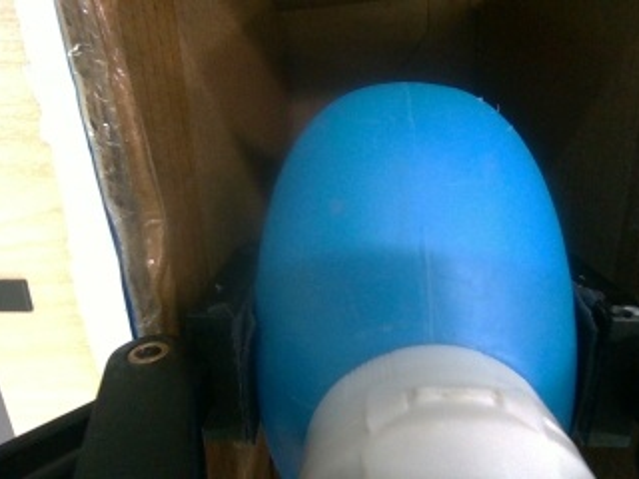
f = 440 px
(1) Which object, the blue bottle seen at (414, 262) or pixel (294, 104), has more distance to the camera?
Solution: pixel (294, 104)
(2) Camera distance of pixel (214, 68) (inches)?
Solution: 4.2 inches
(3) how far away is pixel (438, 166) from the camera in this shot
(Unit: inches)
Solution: 2.9 inches
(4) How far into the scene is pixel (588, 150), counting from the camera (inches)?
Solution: 4.4 inches
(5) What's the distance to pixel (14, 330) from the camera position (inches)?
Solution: 11.3 inches
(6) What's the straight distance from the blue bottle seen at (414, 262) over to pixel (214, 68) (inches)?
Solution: 2.8 inches
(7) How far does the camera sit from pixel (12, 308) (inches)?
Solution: 11.1 inches
